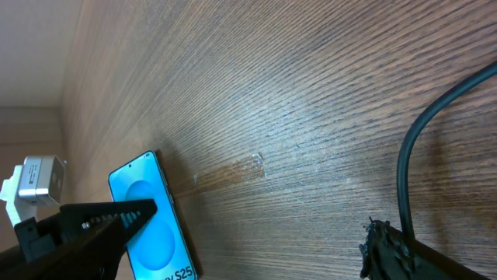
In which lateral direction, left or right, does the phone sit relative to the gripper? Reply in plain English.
From what I can see, left.
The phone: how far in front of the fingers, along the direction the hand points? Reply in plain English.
Estimated 10.7 cm.
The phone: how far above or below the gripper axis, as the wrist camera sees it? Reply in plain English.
Just 13.1 cm down.
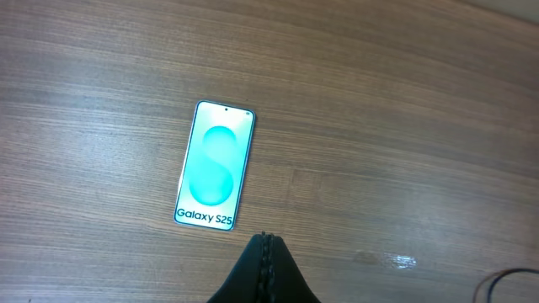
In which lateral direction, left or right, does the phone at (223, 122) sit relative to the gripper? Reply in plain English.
From what I can see, left.
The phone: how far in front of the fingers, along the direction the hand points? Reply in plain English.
Estimated 23.7 cm.
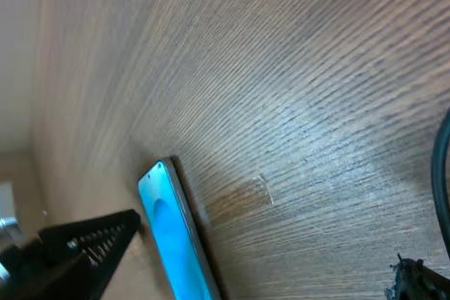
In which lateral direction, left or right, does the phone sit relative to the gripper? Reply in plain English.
From what I can see, left.
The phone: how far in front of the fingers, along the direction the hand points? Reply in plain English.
Estimated 12.8 cm.
